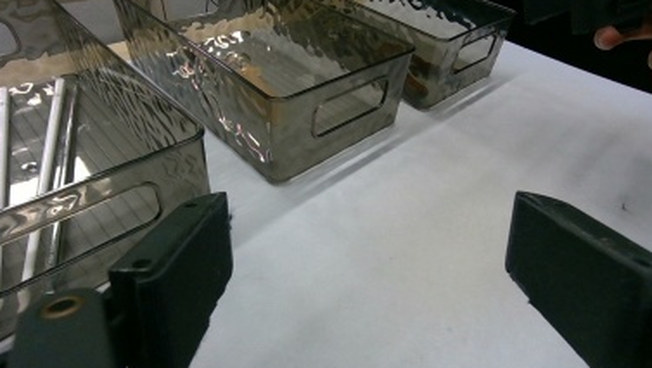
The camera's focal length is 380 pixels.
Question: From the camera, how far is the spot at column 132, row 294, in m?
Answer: 0.065m

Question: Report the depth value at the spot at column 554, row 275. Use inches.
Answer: 3.1in

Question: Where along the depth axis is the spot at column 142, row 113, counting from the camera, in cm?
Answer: 27.5cm

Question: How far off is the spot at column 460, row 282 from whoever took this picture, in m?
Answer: 0.239m

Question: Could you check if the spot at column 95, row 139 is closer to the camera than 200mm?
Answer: no

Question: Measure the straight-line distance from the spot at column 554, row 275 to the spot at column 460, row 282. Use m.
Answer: 0.169m

